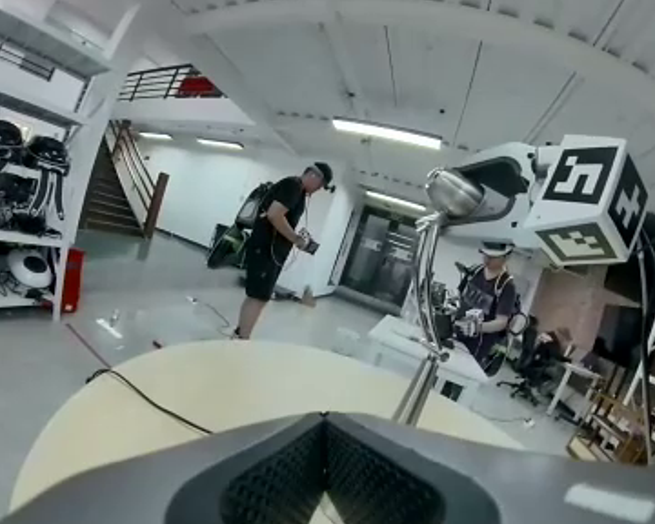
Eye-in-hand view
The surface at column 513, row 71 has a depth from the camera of 1753 millimeters.
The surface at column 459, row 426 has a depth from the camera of 642 millimeters.
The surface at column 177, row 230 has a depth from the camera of 5153 millimeters.
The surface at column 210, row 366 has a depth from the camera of 566 millimeters.
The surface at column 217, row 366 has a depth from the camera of 582 millimeters.
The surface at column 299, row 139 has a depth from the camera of 4834 millimeters.
